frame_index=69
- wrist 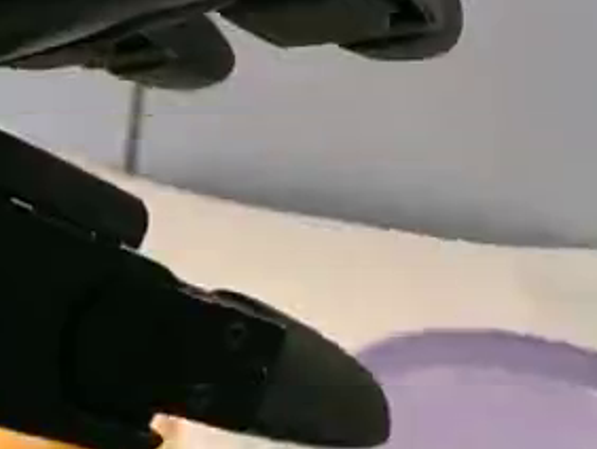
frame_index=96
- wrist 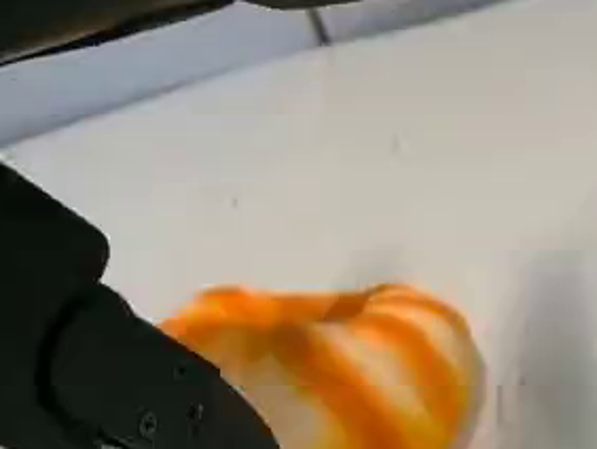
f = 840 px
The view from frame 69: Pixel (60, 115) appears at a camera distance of 57 centimeters.
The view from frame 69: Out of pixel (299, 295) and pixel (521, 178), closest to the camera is pixel (299, 295).
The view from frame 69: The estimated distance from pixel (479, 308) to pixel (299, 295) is 11 centimeters.
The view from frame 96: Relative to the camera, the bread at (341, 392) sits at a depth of 19 centimeters.
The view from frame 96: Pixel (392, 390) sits 19 centimeters from the camera.
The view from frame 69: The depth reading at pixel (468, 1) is 53 centimeters.
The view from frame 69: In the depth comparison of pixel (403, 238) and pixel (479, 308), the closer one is pixel (479, 308).
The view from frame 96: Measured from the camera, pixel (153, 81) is 55 centimeters away.
